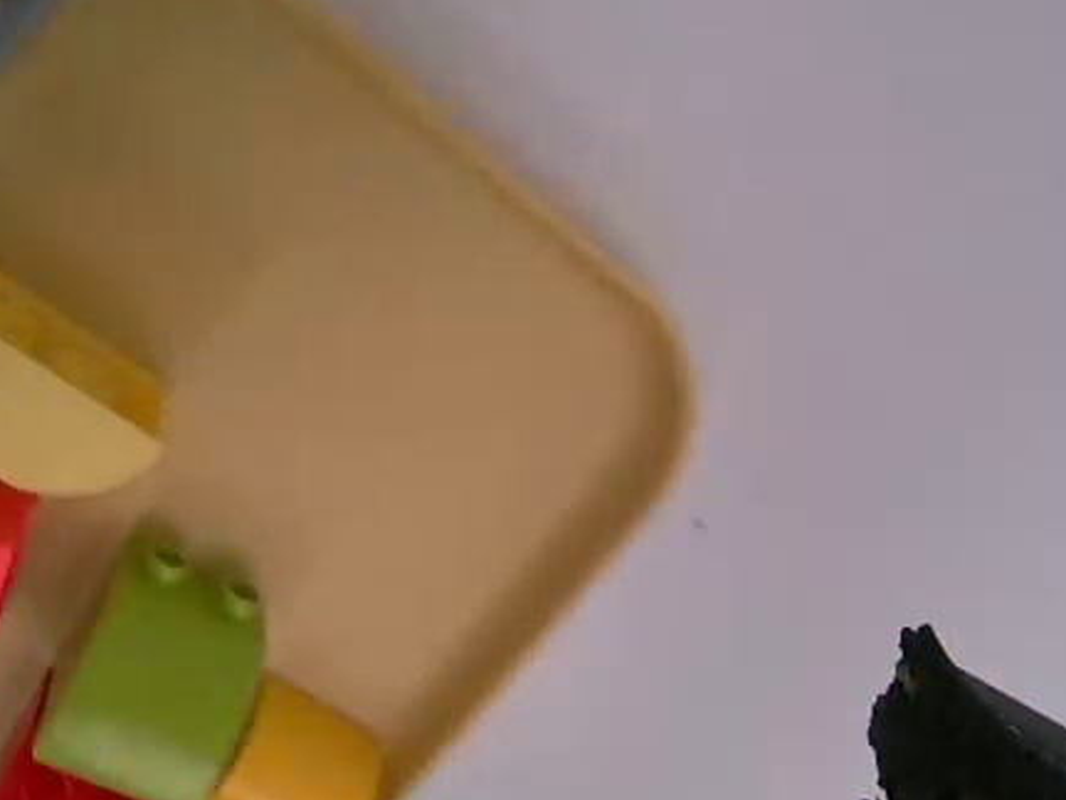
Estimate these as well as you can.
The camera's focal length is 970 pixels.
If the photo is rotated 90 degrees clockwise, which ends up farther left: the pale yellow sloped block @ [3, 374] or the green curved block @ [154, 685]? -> the green curved block
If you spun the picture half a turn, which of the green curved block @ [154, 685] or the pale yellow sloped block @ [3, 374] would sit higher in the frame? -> the green curved block
